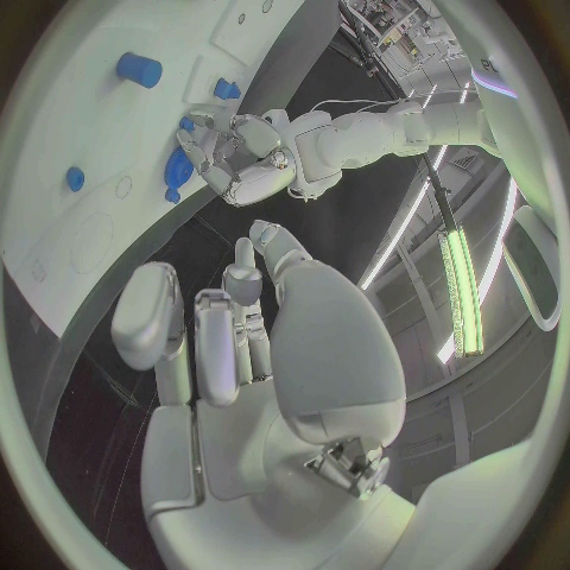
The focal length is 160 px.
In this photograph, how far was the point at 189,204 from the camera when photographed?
13.01 inches

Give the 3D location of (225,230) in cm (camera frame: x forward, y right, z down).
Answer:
(103.7, -37.2, -29.2)

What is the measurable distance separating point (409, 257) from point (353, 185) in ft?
6.905

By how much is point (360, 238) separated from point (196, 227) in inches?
47.39

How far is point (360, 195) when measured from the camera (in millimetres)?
1029

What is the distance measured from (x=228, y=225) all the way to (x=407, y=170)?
1516 mm

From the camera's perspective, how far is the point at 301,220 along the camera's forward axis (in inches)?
42.05

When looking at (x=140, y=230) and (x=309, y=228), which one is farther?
(x=309, y=228)

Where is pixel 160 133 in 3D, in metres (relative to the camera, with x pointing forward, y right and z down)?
(0.127, -0.142, -0.145)

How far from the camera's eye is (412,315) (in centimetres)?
211.8

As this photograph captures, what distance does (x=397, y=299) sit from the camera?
2.386m

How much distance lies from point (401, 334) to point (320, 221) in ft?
7.508

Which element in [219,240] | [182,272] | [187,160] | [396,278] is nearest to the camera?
[187,160]

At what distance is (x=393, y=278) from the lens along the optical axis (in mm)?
2652

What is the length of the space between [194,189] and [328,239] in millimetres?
999

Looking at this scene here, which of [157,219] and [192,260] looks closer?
[157,219]

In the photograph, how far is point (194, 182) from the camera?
0.287 metres

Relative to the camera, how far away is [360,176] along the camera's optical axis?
3.207ft

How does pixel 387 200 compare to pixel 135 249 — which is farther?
pixel 387 200

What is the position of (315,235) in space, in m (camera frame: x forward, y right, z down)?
(1.117, 0.258, -0.280)

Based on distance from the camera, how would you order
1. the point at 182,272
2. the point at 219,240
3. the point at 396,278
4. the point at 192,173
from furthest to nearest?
the point at 396,278 > the point at 219,240 > the point at 182,272 > the point at 192,173

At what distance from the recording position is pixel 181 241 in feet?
2.792

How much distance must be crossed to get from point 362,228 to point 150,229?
128.9cm
